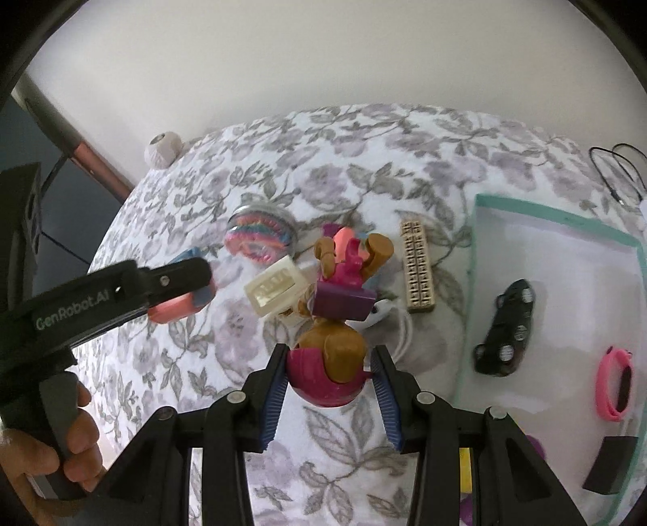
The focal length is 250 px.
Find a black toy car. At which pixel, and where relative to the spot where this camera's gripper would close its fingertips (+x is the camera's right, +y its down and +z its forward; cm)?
(504,330), offset (11.7, -0.6, 0.6)

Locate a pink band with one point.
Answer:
(616,384)

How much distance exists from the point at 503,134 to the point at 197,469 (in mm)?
561

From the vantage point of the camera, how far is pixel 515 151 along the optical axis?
21.7 centimetres

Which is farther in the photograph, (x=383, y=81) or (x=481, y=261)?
(x=383, y=81)

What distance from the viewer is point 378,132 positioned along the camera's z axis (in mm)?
296

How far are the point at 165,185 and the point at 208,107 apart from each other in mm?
239

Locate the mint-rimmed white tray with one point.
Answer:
(481, 226)

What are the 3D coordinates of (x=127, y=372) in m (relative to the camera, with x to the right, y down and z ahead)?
(-0.307, 0.134, 0.270)

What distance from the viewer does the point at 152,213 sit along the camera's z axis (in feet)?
1.410

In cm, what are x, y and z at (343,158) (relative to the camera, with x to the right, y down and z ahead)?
(2.0, -16.4, 29.1)

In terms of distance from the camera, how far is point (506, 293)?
15.9 cm

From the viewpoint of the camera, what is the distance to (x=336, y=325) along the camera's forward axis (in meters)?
0.111

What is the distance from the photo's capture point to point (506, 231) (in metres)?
0.185

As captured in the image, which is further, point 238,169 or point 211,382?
point 238,169

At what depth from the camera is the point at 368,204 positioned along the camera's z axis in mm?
248

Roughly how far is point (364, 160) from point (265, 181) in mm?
140

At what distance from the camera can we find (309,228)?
0.259 m

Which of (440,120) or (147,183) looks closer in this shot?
(440,120)

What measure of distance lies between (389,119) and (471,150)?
0.449 ft
